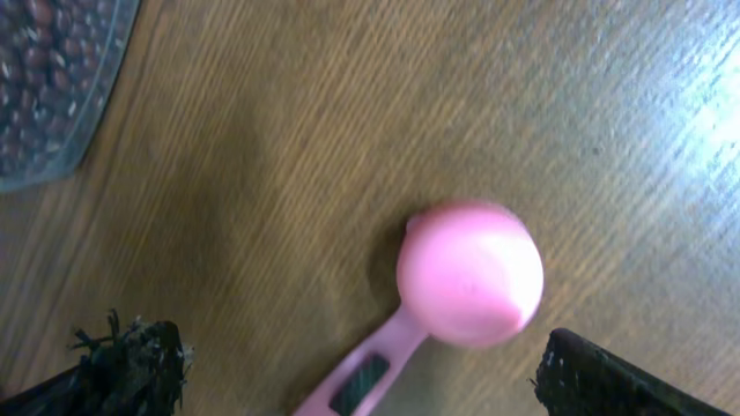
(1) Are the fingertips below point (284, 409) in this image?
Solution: no
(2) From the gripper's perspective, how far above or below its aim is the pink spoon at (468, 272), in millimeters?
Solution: up by 7 mm
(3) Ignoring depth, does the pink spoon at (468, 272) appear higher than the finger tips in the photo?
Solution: yes
